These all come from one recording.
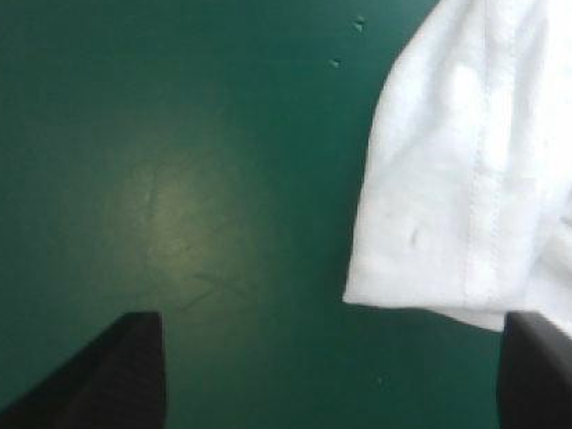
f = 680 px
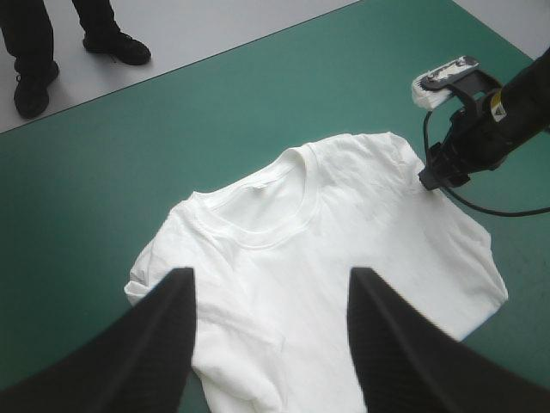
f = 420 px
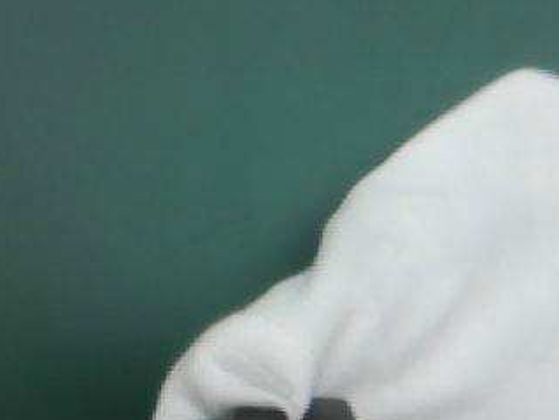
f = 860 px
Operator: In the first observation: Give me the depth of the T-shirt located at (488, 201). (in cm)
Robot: Estimated at 20.1 centimetres.
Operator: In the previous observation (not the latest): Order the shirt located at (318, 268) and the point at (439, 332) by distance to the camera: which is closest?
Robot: The point at (439, 332).
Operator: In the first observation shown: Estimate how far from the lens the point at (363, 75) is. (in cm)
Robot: About 21.6 centimetres from the camera.
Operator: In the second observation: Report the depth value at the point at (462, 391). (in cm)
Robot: Maybe 6.3 centimetres.
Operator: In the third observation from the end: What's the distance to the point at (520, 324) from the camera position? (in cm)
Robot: The depth is 10.9 centimetres.
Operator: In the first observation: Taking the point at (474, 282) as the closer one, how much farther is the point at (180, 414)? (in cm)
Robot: Estimated 5.0 centimetres.
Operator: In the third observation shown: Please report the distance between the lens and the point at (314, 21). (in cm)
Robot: The camera is 18.8 centimetres from the point at (314, 21).
